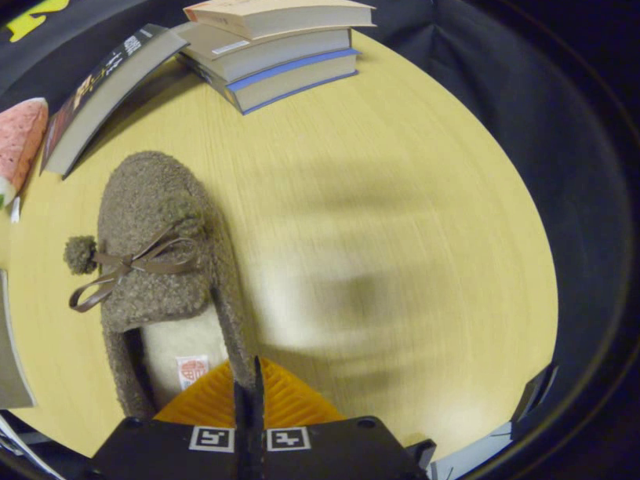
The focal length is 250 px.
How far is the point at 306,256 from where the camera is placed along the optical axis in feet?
0.596

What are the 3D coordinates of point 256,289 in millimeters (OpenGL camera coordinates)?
(-44, -40, -171)

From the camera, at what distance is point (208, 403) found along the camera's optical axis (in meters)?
0.078

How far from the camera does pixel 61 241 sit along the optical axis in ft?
0.558

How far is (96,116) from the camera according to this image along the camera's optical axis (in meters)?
0.167

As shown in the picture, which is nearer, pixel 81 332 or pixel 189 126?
pixel 81 332

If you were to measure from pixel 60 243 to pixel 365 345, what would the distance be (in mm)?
330

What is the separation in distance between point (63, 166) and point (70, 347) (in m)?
0.263

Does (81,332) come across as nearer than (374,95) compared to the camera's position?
Yes

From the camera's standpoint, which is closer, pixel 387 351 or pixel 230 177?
pixel 387 351

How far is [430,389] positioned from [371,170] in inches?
8.22

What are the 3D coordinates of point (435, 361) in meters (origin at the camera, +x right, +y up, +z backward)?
(0.097, -0.102, -0.159)

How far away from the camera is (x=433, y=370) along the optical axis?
0.511 feet

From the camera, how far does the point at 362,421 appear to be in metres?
0.066

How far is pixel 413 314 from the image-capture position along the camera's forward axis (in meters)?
0.171

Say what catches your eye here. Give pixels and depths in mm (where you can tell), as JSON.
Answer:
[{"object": "brown fuzzy slipper", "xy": [154, 254]}, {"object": "dark book", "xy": [108, 93], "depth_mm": 154}, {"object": "wooden table", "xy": [374, 199], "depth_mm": 198}]

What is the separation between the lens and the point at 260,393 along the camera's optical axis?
93 millimetres

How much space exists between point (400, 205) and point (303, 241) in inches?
3.40
